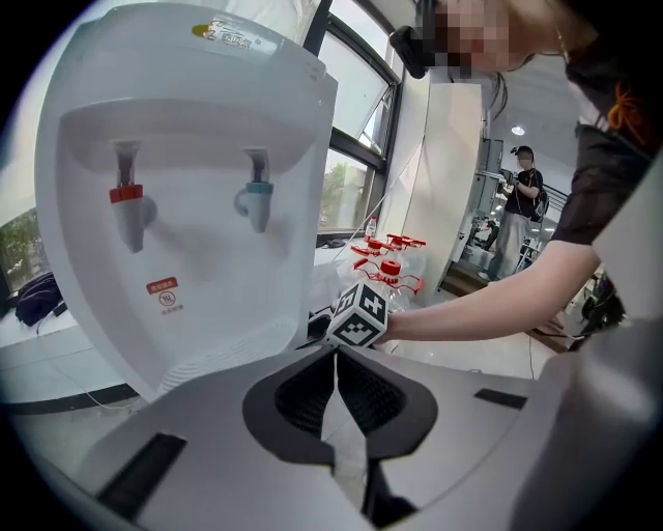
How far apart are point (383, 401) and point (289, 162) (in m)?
0.22

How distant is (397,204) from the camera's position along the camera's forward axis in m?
1.22

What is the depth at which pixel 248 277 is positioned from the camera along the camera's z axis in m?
0.19

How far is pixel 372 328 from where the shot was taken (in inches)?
8.31

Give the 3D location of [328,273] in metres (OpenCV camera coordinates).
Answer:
(-0.023, 0.032, 0.758)

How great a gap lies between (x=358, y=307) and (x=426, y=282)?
1215 millimetres

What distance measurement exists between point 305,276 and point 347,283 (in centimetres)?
42.9

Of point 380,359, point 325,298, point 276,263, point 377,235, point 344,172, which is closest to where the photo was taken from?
point 380,359

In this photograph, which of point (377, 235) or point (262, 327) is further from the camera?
point (377, 235)

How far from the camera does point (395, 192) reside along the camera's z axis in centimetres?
120.5

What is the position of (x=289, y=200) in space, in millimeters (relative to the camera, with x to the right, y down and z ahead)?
(-54, -81, 179)

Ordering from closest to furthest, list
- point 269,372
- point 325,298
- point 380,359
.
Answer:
point 269,372
point 380,359
point 325,298

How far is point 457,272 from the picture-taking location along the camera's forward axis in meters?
1.71

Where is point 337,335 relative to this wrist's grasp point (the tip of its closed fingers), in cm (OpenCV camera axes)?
(-0.3, 5.0, 11.5)

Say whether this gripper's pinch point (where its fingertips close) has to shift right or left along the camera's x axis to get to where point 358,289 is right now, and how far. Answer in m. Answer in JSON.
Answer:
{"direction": "right", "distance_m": 0.031}

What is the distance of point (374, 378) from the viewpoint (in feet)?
0.22

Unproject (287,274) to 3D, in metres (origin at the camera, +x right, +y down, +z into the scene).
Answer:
(-0.069, 0.011, 0.229)

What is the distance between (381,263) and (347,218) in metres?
0.93

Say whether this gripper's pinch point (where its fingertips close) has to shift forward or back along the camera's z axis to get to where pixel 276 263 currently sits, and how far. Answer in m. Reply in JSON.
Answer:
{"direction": "forward", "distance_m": 0.098}

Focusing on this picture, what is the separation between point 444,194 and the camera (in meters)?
0.94

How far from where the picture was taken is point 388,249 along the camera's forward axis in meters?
0.78

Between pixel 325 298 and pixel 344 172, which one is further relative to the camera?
pixel 344 172

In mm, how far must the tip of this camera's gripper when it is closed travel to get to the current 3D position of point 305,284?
154

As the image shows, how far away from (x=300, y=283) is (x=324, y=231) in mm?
895

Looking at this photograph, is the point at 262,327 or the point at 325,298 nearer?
the point at 262,327

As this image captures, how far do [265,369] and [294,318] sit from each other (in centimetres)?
21.0

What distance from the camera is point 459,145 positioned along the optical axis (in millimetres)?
761
